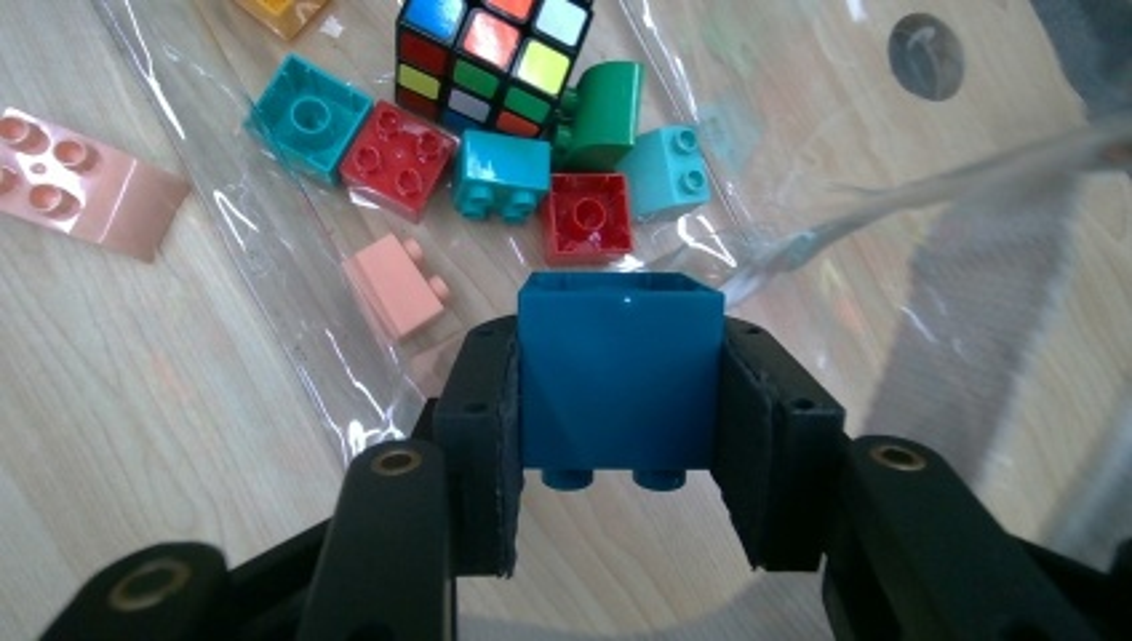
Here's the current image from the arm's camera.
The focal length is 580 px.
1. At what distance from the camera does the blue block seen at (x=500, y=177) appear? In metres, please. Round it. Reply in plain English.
The depth of the blue block seen at (x=500, y=177) is 0.20 metres.
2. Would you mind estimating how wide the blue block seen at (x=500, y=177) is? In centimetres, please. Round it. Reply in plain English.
The blue block seen at (x=500, y=177) is approximately 3 centimetres in width.
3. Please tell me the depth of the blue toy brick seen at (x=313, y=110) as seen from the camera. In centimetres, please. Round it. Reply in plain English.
The z-distance from the camera to the blue toy brick seen at (x=313, y=110) is 20 centimetres.
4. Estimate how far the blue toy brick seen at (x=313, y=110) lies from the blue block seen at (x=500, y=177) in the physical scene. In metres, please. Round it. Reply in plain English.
As the crow flies, the blue block seen at (x=500, y=177) to the blue toy brick seen at (x=313, y=110) is 0.07 metres.
